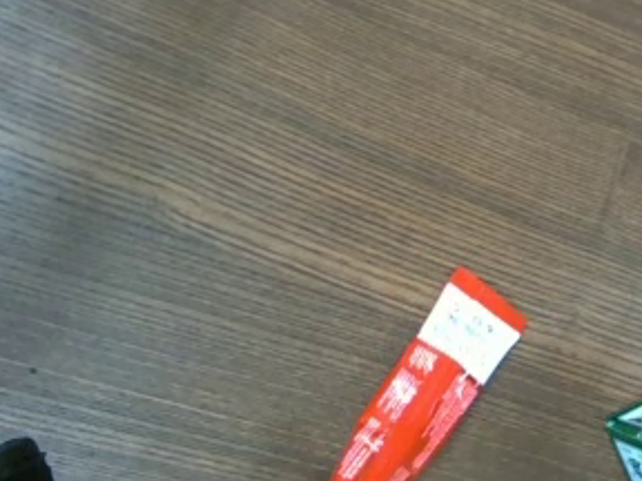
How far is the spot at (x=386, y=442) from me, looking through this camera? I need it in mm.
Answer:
251 mm
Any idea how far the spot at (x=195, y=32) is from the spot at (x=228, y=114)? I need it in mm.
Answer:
32 mm
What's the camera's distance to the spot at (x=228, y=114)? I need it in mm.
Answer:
267 mm
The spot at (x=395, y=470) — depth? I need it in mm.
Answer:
249 mm
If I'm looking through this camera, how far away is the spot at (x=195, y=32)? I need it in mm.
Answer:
268 mm
